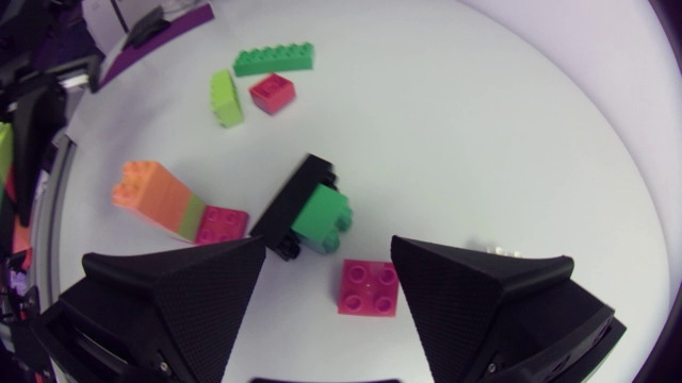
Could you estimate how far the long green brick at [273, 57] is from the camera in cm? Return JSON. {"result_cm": 24.4}
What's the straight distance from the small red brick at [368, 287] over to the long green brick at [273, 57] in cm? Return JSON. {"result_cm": 24.7}
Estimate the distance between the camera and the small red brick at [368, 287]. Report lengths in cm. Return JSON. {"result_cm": 12.2}
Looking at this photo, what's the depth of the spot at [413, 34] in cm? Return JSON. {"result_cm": 29.4}
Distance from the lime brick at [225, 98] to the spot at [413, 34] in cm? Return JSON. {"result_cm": 27.4}
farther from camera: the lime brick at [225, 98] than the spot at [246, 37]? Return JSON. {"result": false}
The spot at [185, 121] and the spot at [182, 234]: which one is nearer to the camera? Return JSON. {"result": "spot at [182, 234]"}
